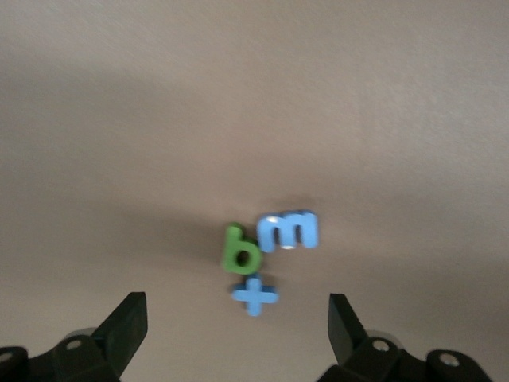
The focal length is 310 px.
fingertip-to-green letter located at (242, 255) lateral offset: Right by 1 millimetre.
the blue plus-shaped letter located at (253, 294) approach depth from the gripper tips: 41 millimetres.
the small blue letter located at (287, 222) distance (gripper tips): 60 millimetres.
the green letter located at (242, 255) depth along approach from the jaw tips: 42 millimetres.
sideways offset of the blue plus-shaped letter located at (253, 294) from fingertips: Right by 8 millimetres.
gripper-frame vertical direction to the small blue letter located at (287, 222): You'd move up.
